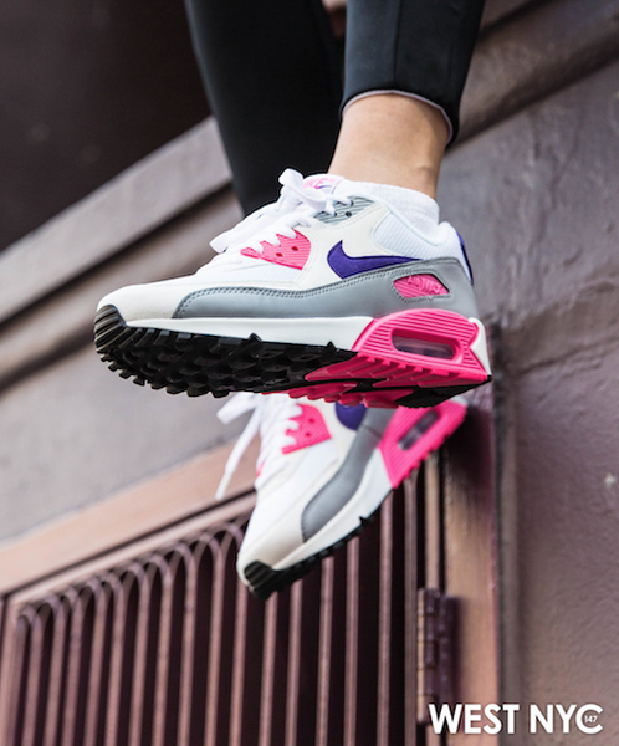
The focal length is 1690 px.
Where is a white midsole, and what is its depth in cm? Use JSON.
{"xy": [291, 331], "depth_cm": 109.5}
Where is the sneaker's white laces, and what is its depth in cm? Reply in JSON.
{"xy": [279, 215], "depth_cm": 118.8}
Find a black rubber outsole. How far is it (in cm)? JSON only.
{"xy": [225, 362], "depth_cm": 109.1}
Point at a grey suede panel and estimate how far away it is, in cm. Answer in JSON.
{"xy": [336, 297], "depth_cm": 113.1}
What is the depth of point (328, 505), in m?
1.300
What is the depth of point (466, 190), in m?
1.579
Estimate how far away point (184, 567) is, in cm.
167.8
